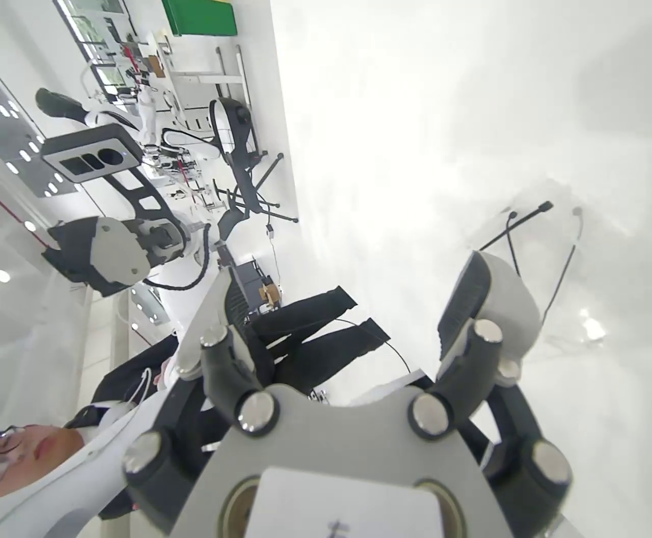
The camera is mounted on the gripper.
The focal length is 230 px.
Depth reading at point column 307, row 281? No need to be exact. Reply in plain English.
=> That's 2.88 metres.
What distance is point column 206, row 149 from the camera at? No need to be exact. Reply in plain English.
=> Approximately 2.45 metres.
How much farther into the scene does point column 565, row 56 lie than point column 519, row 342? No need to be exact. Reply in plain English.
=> 0.05 metres farther.
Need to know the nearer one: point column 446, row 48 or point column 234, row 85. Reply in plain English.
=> Point column 446, row 48, it seems.
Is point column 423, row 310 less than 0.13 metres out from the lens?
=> No
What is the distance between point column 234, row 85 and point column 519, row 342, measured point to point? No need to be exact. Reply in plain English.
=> Close to 3.16 metres.
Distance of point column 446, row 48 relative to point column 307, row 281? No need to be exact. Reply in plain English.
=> Around 2.82 metres.
